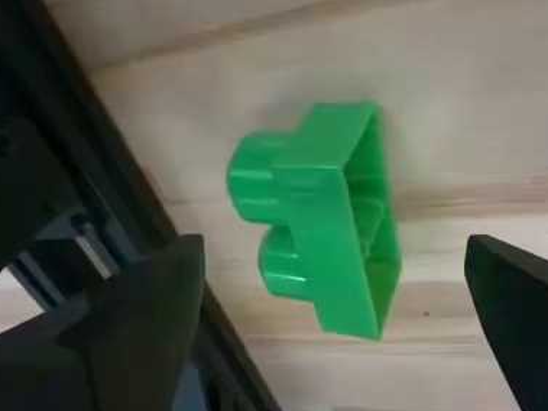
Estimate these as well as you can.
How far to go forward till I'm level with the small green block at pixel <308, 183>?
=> Approx. 0.7 centimeters.
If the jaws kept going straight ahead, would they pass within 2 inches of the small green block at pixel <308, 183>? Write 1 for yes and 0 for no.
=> 1
